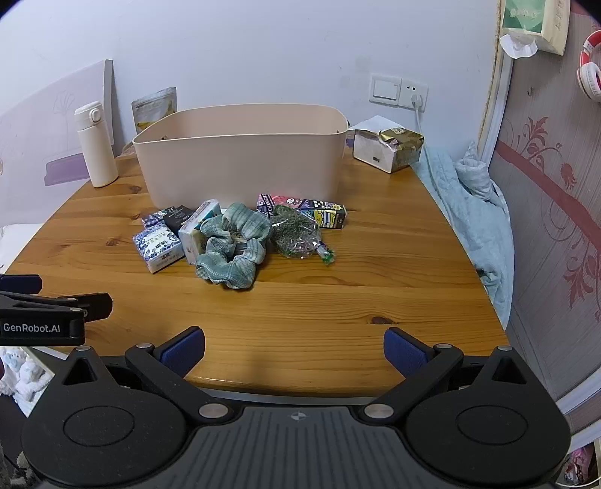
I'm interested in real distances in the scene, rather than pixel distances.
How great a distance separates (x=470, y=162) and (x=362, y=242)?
0.519 metres

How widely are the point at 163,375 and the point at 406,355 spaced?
94mm

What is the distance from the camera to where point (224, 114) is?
45.3cm

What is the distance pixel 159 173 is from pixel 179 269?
140 mm

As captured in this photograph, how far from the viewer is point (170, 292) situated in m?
0.277

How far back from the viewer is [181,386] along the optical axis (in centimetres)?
6.6

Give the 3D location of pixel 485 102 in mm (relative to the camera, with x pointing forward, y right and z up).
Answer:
(632, 594, 517)

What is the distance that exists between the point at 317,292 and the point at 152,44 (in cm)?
85.8

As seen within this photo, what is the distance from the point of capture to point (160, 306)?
264mm

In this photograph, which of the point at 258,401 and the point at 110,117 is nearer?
the point at 258,401

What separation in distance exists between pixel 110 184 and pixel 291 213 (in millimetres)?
436

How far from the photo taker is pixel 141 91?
0.653 meters

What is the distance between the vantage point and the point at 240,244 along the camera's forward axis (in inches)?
11.88

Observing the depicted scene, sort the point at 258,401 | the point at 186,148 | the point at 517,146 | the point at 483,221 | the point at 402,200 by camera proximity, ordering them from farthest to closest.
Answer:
the point at 517,146 > the point at 483,221 > the point at 402,200 > the point at 186,148 > the point at 258,401

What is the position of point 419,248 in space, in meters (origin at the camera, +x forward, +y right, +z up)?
(0.341, 0.157, 0.021)

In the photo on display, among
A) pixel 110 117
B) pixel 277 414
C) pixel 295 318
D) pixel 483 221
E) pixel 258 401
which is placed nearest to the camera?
pixel 277 414

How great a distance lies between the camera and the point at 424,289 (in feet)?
0.946

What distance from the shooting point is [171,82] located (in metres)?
0.647

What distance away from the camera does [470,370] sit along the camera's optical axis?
79 millimetres

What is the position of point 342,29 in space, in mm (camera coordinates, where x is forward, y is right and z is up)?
(549, 118, 629)

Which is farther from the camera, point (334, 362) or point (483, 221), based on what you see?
point (483, 221)

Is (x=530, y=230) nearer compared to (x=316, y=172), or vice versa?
(x=316, y=172)

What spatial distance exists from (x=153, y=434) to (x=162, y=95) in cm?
69.8
